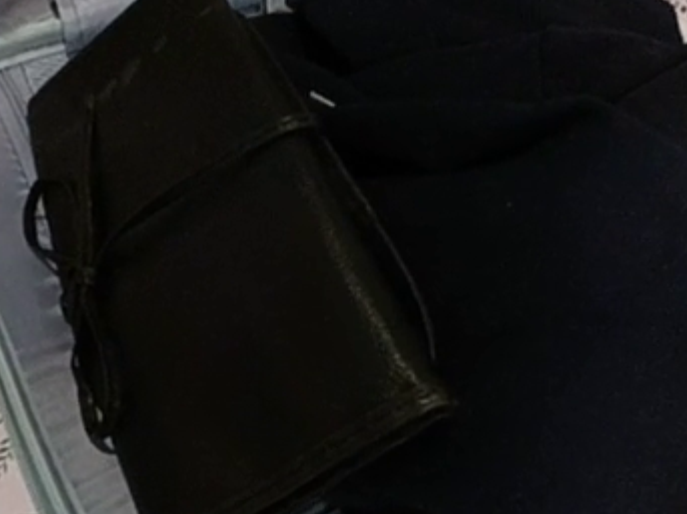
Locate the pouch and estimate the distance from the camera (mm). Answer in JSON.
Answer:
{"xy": [229, 339], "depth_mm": 203}

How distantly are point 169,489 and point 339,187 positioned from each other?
10.8 cm

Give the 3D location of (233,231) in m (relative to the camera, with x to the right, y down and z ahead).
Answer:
(-0.035, -0.008, 0.217)

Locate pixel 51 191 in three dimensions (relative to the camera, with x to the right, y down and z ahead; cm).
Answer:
(-12.5, -2.9, 27.5)

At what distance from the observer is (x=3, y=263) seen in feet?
0.84

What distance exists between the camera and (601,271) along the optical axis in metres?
0.18

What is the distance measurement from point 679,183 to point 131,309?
0.18 m

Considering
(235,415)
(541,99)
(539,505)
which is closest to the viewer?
(539,505)

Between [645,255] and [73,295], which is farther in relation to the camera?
[73,295]

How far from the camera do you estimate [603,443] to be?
17.6 cm

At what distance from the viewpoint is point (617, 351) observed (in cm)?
18.0

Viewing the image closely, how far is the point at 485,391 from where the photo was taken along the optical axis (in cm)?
18.5

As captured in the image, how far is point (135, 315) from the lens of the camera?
0.23 m

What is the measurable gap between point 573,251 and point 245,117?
4.68 inches

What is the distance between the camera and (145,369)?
0.709ft

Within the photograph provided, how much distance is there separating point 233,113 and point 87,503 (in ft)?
0.46

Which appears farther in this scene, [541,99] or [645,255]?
[541,99]

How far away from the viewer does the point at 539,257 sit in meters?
0.19
